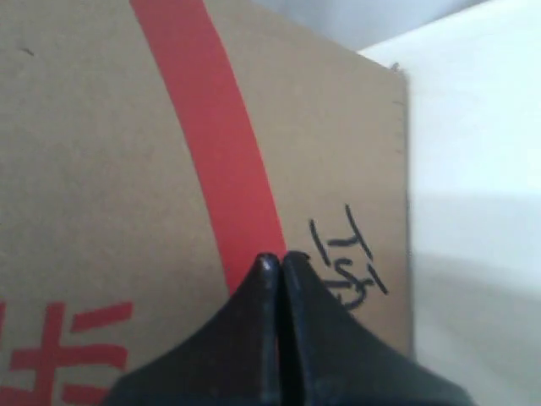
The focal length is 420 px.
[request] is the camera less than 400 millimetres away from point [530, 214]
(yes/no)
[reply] yes
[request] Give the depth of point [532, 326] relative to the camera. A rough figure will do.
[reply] It's about 149 millimetres away.
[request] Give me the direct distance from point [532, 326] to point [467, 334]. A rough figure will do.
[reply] About 25 millimetres apart.
